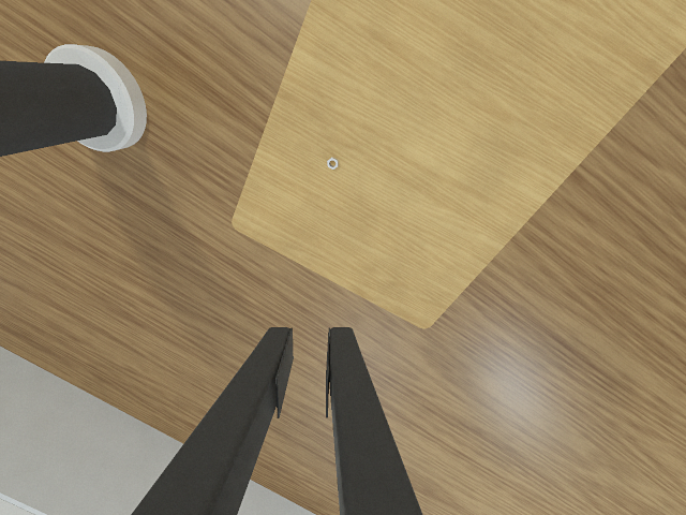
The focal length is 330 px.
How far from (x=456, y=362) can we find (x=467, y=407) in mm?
82

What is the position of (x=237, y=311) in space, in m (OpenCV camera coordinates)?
(-0.136, 0.070, 0.425)

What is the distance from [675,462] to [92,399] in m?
0.872

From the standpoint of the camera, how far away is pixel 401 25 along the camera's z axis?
0.254m

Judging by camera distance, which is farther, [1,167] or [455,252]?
[1,167]

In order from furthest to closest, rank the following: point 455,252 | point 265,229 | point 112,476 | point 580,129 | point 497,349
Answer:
point 112,476 → point 497,349 → point 265,229 → point 455,252 → point 580,129

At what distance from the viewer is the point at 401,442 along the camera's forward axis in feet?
1.630

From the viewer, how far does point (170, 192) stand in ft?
1.176

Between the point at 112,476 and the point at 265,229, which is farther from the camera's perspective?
the point at 112,476

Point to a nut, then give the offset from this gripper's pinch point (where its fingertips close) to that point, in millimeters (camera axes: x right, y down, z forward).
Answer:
(337, 163), offset (7, -121, 180)

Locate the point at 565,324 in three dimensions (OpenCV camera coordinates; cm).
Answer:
(23.9, 7.2, 35.5)

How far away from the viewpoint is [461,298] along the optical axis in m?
0.361

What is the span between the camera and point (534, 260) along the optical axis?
12.86 inches

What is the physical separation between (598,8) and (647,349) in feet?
1.088

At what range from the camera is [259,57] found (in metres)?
0.281

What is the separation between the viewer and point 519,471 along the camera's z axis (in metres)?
0.483

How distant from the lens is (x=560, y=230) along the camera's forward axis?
30.9cm

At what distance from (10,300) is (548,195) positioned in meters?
0.714
